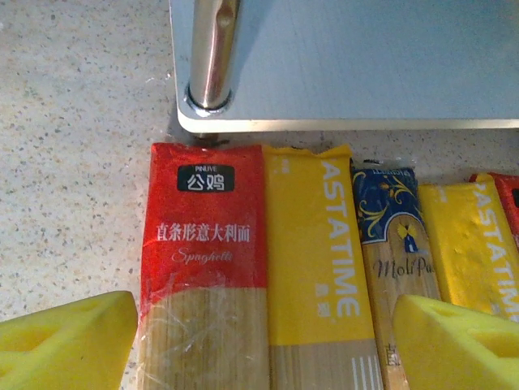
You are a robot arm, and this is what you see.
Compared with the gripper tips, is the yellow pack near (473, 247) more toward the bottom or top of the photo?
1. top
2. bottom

1

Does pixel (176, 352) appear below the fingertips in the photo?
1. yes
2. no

1

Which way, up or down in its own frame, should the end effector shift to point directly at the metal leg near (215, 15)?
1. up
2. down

1

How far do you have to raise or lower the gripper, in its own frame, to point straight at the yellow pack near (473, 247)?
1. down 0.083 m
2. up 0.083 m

1

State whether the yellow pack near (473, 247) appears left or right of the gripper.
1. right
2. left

1

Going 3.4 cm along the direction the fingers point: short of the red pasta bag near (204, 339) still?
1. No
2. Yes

2

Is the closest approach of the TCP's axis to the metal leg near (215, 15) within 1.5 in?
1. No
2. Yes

1

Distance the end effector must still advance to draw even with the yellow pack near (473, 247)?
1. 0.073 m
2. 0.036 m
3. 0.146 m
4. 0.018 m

3

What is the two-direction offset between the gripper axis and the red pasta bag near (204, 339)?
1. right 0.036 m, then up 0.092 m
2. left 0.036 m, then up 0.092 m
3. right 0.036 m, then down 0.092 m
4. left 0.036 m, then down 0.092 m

4

